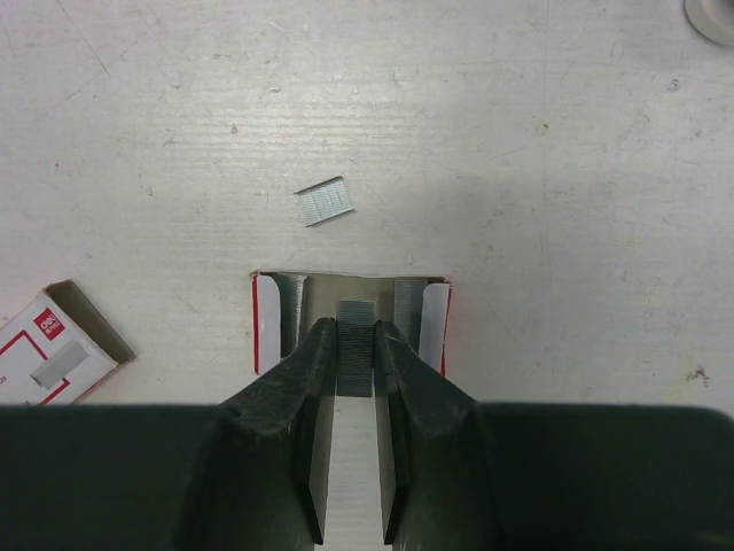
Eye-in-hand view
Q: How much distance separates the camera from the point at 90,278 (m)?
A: It's roughly 0.174 m from the lens.
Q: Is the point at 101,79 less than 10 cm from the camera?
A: no
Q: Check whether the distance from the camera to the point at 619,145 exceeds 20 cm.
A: no
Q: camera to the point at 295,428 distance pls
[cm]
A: About 6.0 cm.
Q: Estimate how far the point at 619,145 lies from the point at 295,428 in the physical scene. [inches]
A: Somewhere around 5.7 in.
